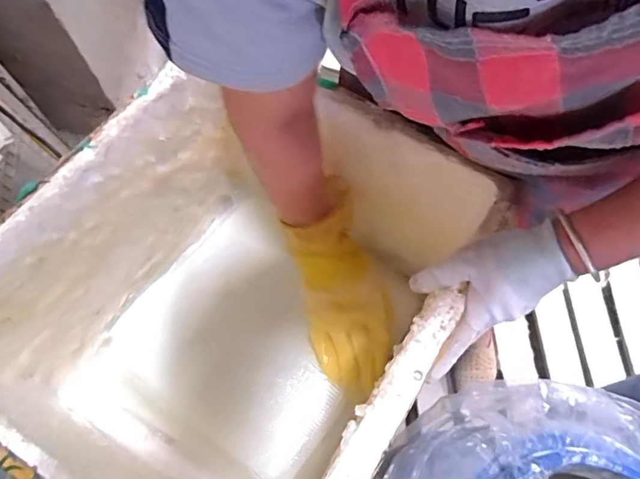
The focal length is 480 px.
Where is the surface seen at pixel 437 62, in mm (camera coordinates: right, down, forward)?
(56, -83, 237)

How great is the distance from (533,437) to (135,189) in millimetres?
566

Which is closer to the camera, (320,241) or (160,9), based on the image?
(160,9)

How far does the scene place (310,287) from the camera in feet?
1.99

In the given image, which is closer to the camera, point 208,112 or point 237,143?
point 208,112

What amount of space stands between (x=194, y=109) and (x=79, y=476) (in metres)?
0.40

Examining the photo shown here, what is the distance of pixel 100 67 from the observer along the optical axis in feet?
2.78

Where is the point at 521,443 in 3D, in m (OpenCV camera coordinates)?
(0.248, 0.254, 0.573)

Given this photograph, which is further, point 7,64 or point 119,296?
point 7,64

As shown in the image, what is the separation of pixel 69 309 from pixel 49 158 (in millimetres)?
324

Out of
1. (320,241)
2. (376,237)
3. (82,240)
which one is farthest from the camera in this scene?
(376,237)

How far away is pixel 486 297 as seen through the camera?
40.6 centimetres

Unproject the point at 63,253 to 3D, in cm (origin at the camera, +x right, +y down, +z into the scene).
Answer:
(-26.5, 1.6, 49.3)

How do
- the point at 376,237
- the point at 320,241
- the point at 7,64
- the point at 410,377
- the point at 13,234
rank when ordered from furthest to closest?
the point at 7,64 > the point at 376,237 > the point at 320,241 > the point at 13,234 > the point at 410,377

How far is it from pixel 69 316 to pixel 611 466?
2.148ft

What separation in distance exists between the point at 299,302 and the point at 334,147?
0.760 ft

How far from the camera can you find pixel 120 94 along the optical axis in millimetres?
895

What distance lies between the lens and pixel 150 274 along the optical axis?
2.172ft

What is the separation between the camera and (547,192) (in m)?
0.48

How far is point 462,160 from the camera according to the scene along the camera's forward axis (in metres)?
0.48

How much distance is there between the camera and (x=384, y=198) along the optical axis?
57.6 cm

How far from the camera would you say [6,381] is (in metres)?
0.50

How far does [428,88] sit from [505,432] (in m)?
0.49
